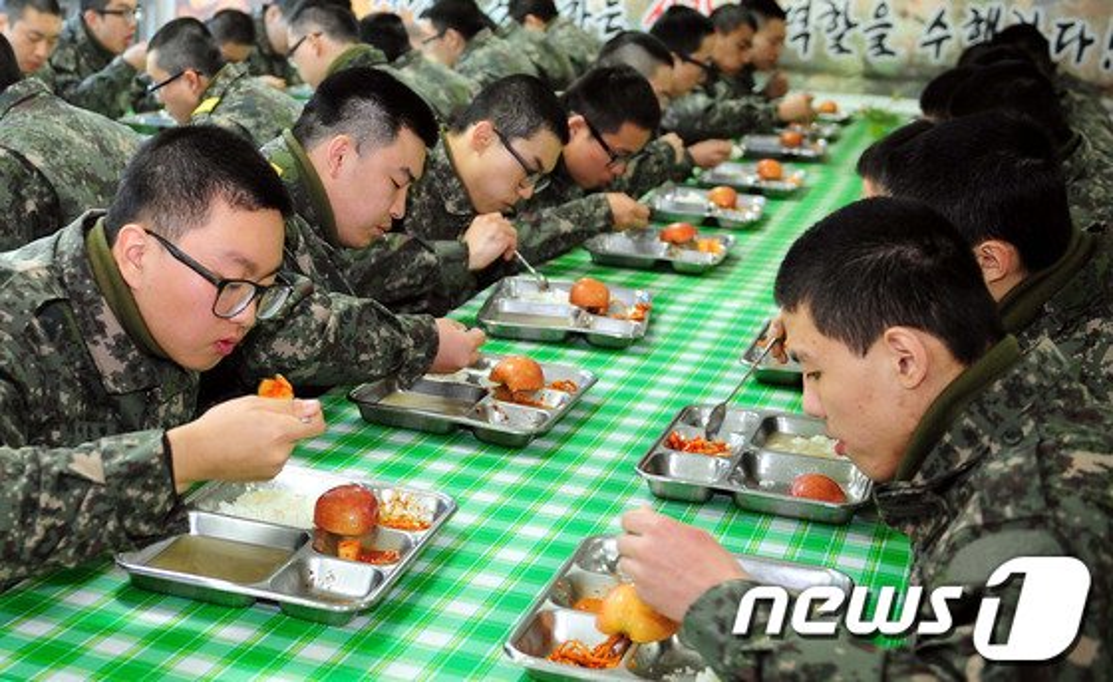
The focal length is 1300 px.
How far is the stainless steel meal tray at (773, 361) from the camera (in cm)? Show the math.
Endpoints: (760, 329), (797, 386)
True span ≈ 18.3 cm
Span in pixels = √((797 − 760)² + (386 − 329)²) = 68 px
Distance from the camera = focal length × true span / span in pixels = 1300 × 18.3 / 68 = 349.9 cm
